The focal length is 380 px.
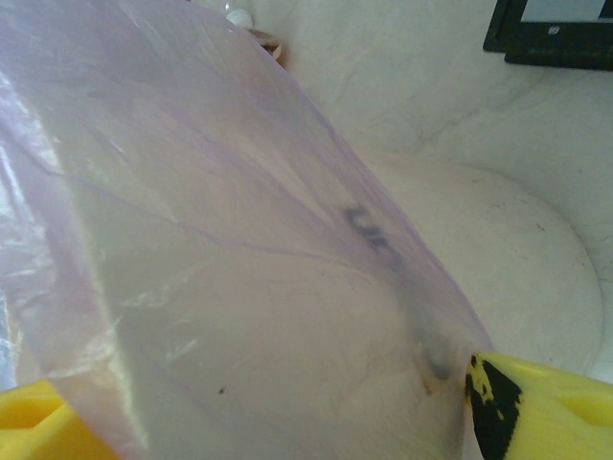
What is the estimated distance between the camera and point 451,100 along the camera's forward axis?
0.313m

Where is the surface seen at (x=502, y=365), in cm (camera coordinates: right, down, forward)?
(4.3, 2.9, 8.0)

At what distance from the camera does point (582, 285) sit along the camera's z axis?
24.7 cm

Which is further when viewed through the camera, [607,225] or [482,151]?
[482,151]

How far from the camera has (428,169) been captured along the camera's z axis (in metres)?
0.323

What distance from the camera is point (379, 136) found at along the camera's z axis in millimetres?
370

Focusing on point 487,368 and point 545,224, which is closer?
point 487,368

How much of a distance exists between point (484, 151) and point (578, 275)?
112mm

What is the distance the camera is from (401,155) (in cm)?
35.3

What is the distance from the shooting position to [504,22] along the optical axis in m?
0.241

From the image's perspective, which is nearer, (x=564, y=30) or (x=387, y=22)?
(x=564, y=30)

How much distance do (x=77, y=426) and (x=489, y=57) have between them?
1.098ft

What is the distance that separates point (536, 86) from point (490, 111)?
0.111 feet

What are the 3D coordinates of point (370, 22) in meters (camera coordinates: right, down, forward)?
(0.067, -0.203, 0.364)

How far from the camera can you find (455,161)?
316 mm

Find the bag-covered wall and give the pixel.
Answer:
[288, 317]

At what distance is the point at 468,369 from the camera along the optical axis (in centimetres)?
9.2

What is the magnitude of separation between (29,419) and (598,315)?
30.2 centimetres
